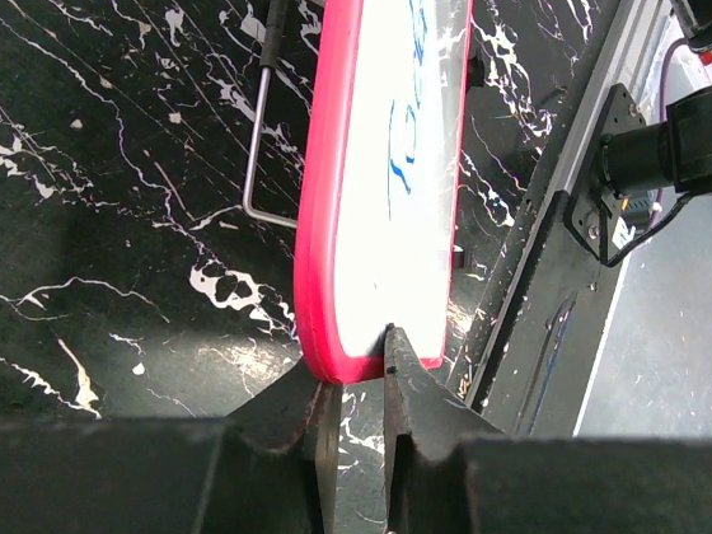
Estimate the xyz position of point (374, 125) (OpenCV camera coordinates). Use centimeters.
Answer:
(0.4, -3.1, 10.9)

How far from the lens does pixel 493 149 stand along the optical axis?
0.424 meters

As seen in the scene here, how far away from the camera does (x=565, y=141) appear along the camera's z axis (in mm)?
492

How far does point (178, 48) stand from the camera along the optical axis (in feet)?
0.914

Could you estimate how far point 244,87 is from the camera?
0.299 metres

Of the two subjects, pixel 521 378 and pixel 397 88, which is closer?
pixel 397 88

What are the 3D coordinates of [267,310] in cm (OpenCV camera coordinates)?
(-5.2, 2.6, 29.5)

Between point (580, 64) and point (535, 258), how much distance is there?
8.98 inches

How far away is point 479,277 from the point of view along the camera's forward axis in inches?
15.80

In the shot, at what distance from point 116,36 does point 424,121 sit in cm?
18.6

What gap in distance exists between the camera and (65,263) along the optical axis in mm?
239

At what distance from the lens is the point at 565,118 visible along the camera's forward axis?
0.493 m

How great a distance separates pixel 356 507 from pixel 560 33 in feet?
1.565

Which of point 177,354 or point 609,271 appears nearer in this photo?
point 177,354

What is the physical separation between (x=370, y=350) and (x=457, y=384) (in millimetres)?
294

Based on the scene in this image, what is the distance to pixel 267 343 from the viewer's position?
0.293 meters

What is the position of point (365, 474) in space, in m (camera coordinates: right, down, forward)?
(0.006, 0.138, 0.325)

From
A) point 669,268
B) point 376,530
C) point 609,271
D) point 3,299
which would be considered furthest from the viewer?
point 669,268

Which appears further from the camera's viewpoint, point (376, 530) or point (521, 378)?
point (521, 378)

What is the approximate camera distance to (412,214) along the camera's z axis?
162 millimetres

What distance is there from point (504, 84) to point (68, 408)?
407 mm

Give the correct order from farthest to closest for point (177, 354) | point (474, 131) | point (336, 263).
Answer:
1. point (474, 131)
2. point (177, 354)
3. point (336, 263)

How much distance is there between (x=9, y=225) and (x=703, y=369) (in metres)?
0.733
